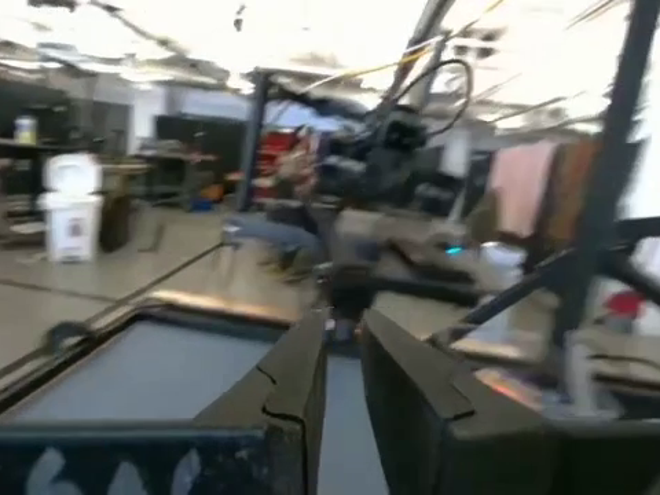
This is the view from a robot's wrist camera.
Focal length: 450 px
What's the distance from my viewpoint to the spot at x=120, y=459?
It's roughly 0.1 feet from the lens.
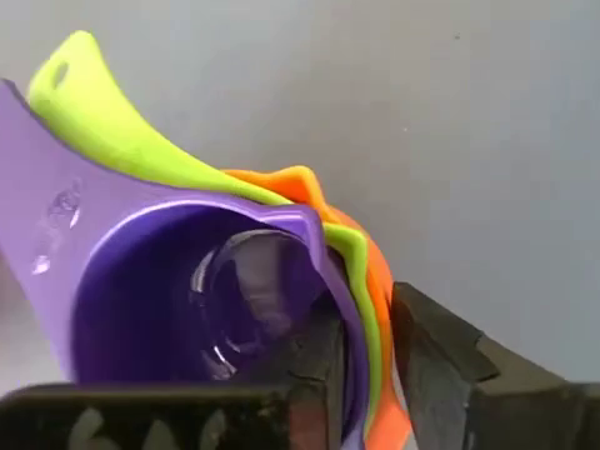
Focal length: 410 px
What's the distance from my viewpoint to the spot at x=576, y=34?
It's roughly 0.5 feet from the lens.
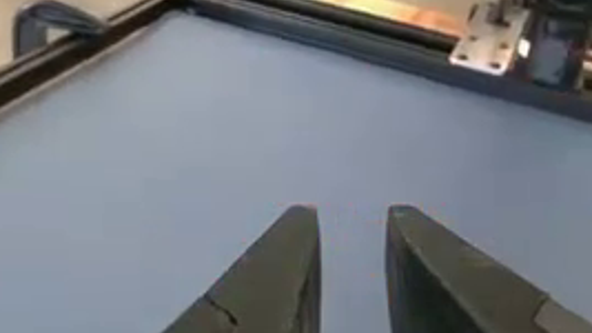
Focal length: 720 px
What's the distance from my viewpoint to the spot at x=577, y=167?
It's roughly 1.8 feet from the lens.
